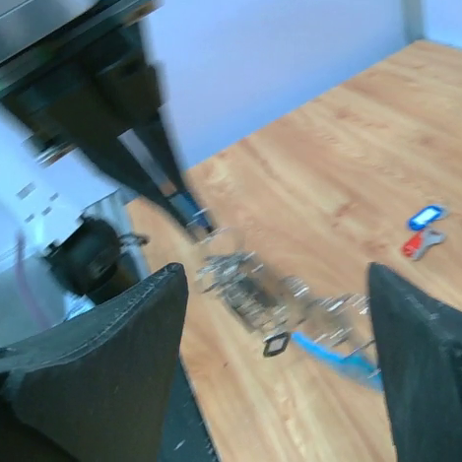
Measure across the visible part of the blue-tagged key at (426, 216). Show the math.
Actual size ≈ 5.3 cm
Edge pixels: (408, 227), (443, 207)
Apparent size = √((443 − 408)² + (227 − 207)²) = 40 px
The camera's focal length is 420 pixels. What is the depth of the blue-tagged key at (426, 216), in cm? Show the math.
Distance from the camera = focal length × actual size ÷ apparent size = 420 × 5.3 ÷ 40 = 55.6 cm
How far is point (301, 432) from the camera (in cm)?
39.9
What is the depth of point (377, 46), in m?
0.922
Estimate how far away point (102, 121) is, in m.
0.180
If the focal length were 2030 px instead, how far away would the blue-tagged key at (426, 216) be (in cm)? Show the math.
Distance from the camera = focal length × actual size ÷ apparent size = 2030 × 5.3 ÷ 40 = 269.0 cm
